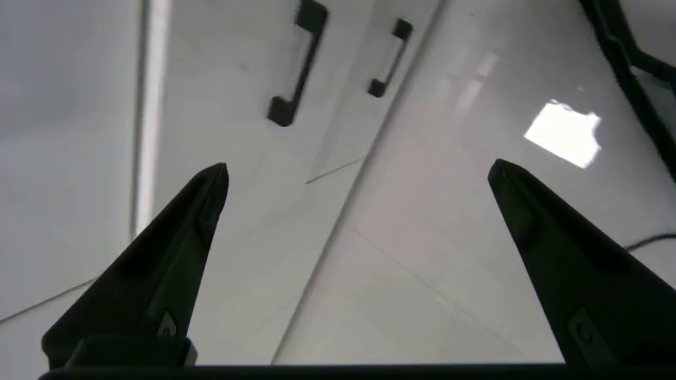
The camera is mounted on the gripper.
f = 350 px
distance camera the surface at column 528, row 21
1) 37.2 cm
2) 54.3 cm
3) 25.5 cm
2) 54.3 cm
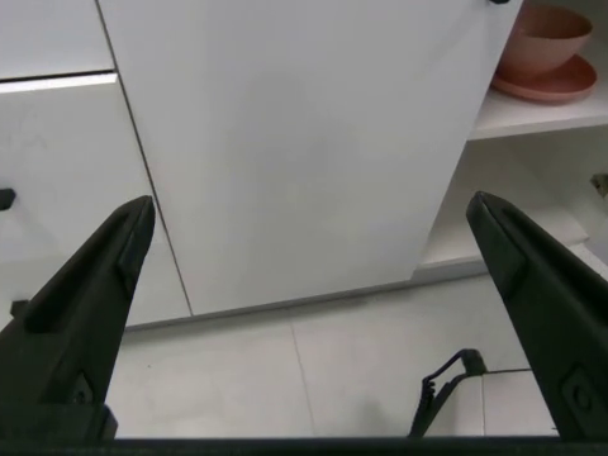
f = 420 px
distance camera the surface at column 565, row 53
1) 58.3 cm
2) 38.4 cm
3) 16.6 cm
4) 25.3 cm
1) 58.3 cm
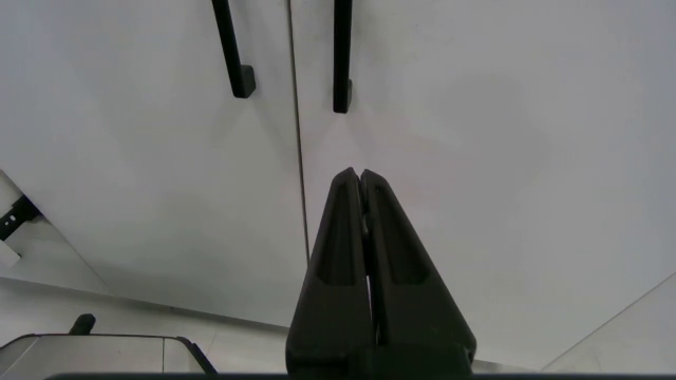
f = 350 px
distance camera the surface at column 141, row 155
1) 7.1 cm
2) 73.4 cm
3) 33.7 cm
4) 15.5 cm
3) 33.7 cm
